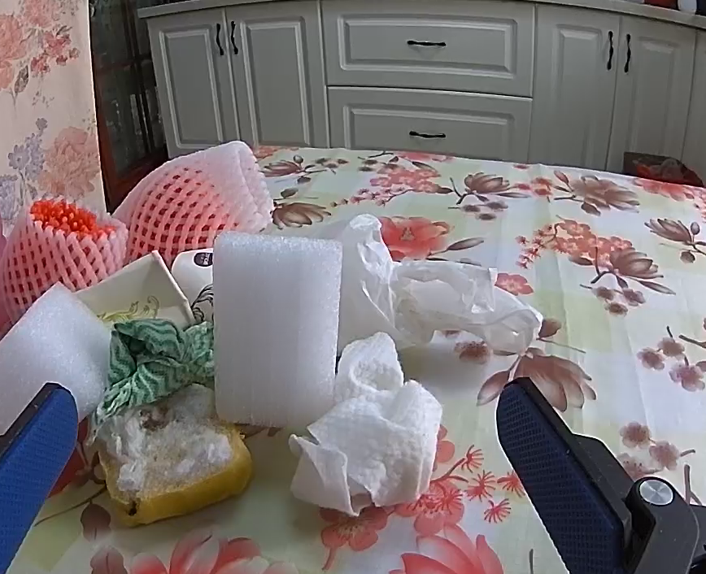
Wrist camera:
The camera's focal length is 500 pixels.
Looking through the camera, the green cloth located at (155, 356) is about 21.3 cm away.
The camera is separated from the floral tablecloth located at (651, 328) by 29.2 cm.
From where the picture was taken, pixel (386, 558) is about 18.5 cm away.
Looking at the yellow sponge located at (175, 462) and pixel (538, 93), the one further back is pixel (538, 93).
